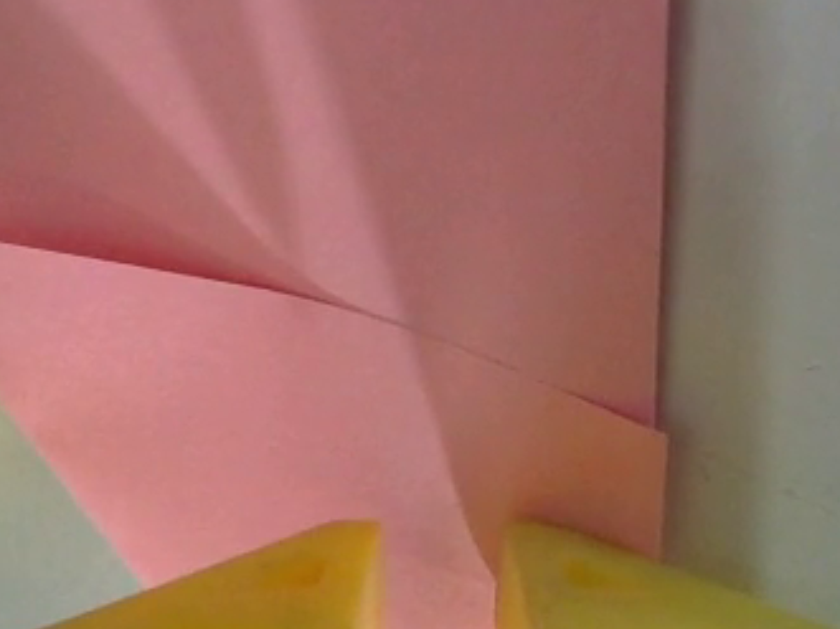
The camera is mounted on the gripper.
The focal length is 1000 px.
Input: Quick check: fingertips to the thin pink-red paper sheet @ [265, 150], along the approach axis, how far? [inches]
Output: 0.8 in
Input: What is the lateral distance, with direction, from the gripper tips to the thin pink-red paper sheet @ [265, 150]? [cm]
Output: Left: 1.8 cm
